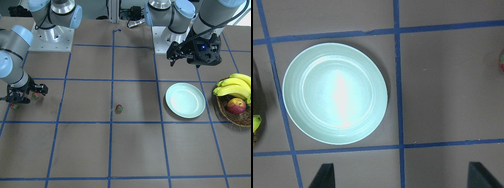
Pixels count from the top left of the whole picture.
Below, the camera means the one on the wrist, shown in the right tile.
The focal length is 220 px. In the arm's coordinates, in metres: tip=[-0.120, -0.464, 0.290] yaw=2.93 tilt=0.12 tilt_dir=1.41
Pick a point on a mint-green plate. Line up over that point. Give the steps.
Mint-green plate: pixel (335, 92)
Where the gripper would land: (392, 84)
Gap right in the image: about -0.113 m
Gap up in the image: about -0.012 m
Image right, in the arm's axes = (cos(yaw), sin(yaw)) = (cos(2.93), sin(2.93)) = (-0.978, 0.210)
Image up, in the arm's axes = (-sin(yaw), cos(yaw)) = (-0.210, -0.978)
Move = gap right * image right + gap up * image up = -0.113 * (-0.978, 0.210) + (-0.012) * (-0.210, -0.978) = (0.113, -0.012) m
Goal = tip + move = (-0.120, -0.464) + (0.113, -0.012) = (-0.007, -0.476) m
Length of the move = sqrt(0.113^2 + (-0.012)^2) = 0.114 m
Lined up to begin with (within 0.02 m)? 0.114 >= 0.02, so no
